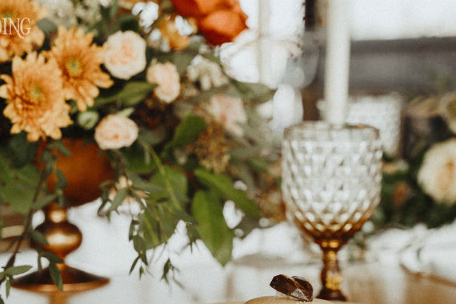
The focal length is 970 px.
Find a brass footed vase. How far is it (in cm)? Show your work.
Position in the image: (58, 222)
Opposite edges: (53, 290), (86, 143)
Apparent size = sqrt((86 - 53)^2 + (290 - 143)^2) = 151 px
Real size ≈ 14.7 cm
Distance from the camera = focal length * real size / apparent size = 970 * 14.7 / 151 = 94.4 cm
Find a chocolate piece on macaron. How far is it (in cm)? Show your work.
Position in the image: (293, 287)
Opposite edges: (272, 279), (312, 294)
Apparent size = sqrt((312 - 272)^2 + (294 - 279)^2) = 43 px
Real size ≈ 2.6 cm
Distance from the camera = focal length * real size / apparent size = 970 * 2.6 / 43 = 58.7 cm
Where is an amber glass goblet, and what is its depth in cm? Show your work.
Position in the image: (331, 187)
Opposite edges: (330, 298), (331, 125)
Apparent size = sqrt((331 - 330)^2 + (298 - 125)^2) = 173 px
Real size ≈ 14.6 cm
Distance from the camera = focal length * real size / apparent size = 970 * 14.6 / 173 = 81.9 cm
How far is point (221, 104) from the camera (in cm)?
97.9
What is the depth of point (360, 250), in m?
1.139
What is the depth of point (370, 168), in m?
0.815
